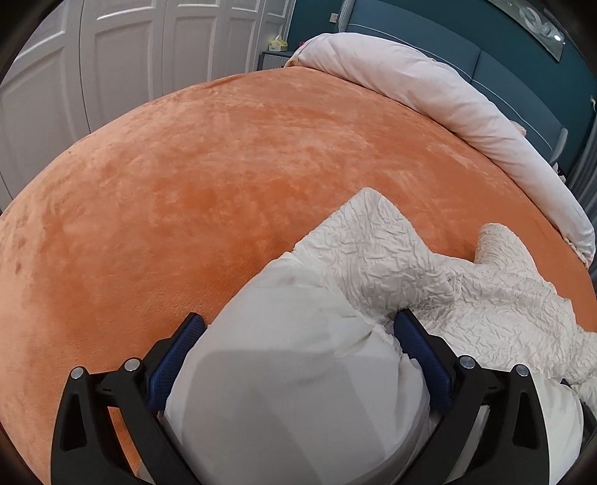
**Question:** For the spot at (486, 198) and the spot at (222, 198), which is farther from the camera?
**Answer:** The spot at (486, 198)

**Question:** Which is nearest the camera out of the spot at (313, 275) and the spot at (279, 116)?
**Answer:** The spot at (313, 275)

**Question:** What's nearer the camera in this picture, the spot at (271, 95) or the spot at (368, 273)?
**Answer:** The spot at (368, 273)

**Question:** In this picture, how far from the camera is the spot at (388, 244)?
**Answer:** Approximately 10.5 cm

**Question:** Find the distance between the spot at (368, 273) and the spot at (486, 198).
**Answer:** Approximately 37.0 cm

